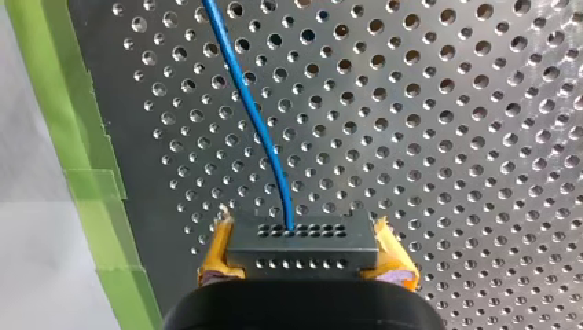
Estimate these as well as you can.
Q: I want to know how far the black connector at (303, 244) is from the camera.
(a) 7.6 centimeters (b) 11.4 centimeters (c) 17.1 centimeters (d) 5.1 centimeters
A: (b) 11.4 centimeters
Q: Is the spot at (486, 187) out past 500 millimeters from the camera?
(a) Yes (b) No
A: (b) No
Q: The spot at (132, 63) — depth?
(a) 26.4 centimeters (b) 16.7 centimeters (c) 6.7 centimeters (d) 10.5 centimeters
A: (a) 26.4 centimeters
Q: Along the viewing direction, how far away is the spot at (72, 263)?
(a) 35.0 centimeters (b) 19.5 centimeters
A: (a) 35.0 centimeters
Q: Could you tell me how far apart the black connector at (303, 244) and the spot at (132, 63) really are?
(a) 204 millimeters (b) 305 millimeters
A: (a) 204 millimeters
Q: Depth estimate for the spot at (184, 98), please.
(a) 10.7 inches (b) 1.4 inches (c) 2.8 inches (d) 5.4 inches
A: (a) 10.7 inches
